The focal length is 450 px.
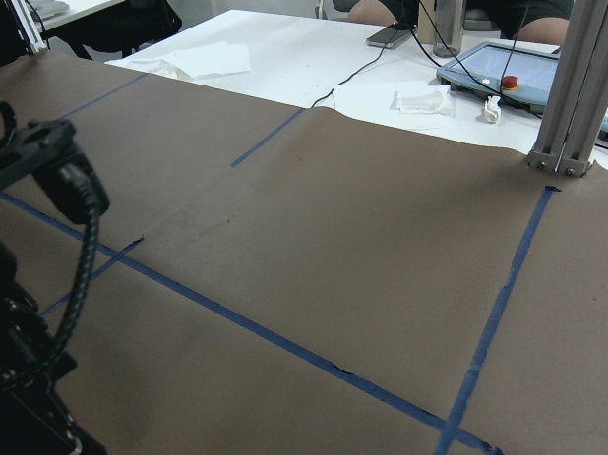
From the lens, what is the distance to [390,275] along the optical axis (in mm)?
476

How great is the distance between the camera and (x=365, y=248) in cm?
51.1

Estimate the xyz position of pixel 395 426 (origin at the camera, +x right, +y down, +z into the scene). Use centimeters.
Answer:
(7.2, 15.7, 35.9)

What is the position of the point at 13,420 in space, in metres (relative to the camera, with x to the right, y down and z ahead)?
(-0.136, 0.090, 0.213)

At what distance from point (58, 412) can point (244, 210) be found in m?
0.379

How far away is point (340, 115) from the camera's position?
74.4 cm

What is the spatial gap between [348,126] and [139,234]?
14.02 inches

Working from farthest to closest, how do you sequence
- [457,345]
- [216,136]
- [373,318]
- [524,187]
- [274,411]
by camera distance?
1. [216,136]
2. [524,187]
3. [373,318]
4. [457,345]
5. [274,411]

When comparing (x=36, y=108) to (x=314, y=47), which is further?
(x=314, y=47)

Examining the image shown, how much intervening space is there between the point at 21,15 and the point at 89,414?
1.030m

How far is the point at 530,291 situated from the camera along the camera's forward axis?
0.443 metres

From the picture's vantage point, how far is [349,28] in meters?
1.359

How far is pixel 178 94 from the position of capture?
34.20 inches

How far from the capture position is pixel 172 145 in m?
0.726

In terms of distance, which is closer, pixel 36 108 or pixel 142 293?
pixel 142 293

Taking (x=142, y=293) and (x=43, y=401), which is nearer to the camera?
(x=43, y=401)

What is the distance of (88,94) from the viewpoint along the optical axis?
0.916 metres

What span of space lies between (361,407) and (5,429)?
9.93 inches

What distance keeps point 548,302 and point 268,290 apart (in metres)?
0.275

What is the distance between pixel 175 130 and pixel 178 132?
0.43 inches

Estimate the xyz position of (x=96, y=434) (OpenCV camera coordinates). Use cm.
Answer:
(-17.2, 17.2, 38.0)

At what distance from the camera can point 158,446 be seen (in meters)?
0.367

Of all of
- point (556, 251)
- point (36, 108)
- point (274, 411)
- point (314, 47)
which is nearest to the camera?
point (274, 411)
